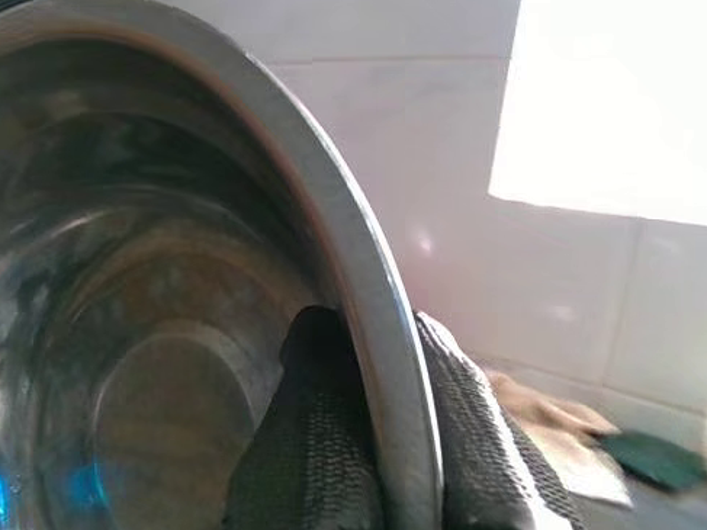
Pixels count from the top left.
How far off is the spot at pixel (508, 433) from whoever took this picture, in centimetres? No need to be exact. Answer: Maybe 6 centimetres.
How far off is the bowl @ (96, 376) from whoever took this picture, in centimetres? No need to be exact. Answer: Maybe 14 centimetres.
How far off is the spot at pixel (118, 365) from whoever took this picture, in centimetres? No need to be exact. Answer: Maybe 14 centimetres.
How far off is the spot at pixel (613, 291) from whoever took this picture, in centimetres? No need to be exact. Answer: Maybe 57 centimetres.
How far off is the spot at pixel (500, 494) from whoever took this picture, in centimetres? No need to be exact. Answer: Maybe 6 centimetres.
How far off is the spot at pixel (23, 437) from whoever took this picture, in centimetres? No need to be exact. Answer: Maybe 14 centimetres.
